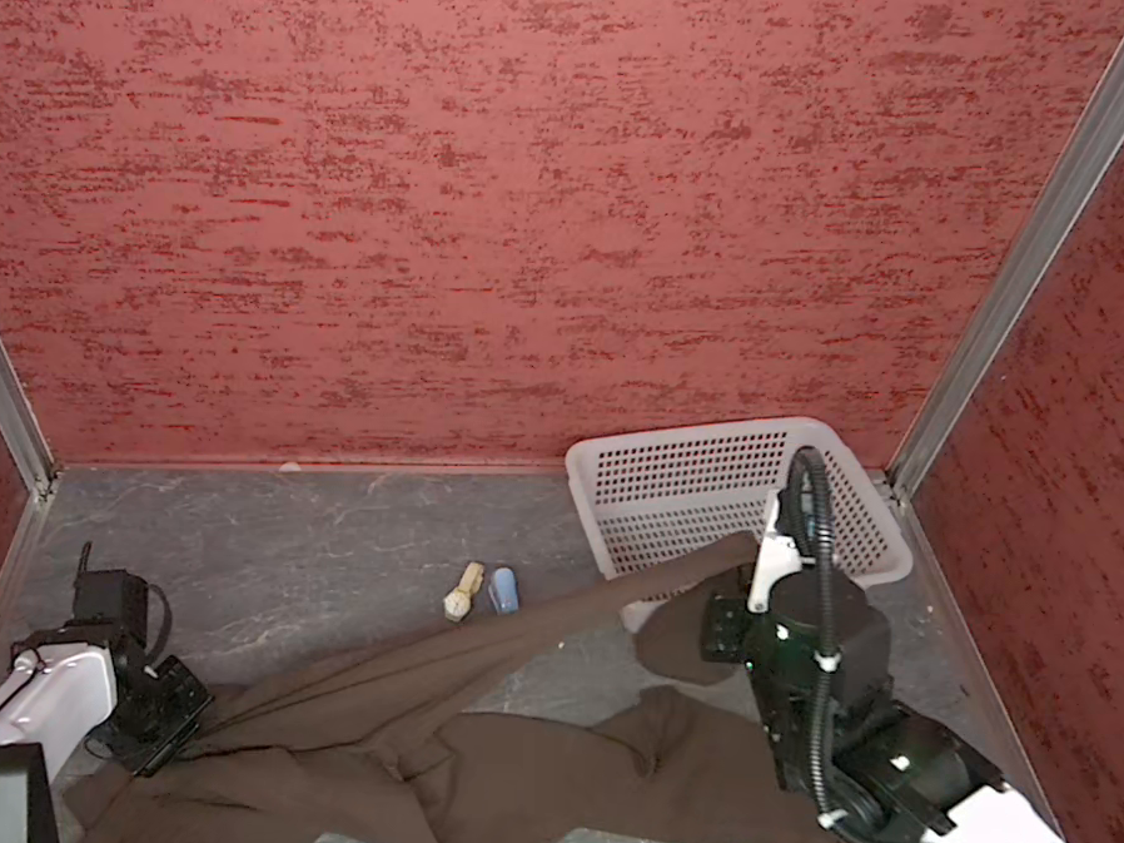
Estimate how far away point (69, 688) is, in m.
0.614
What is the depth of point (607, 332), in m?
1.091
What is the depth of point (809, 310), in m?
1.074
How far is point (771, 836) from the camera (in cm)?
92.2
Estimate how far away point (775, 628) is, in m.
0.560
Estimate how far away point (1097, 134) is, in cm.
89.1
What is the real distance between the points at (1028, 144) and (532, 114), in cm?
51.5
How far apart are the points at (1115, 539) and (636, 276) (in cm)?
55.4
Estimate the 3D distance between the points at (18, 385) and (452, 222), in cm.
59.9
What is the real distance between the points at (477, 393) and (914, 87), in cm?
55.9
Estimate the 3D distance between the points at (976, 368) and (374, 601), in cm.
79.5
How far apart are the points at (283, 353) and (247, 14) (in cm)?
38.7
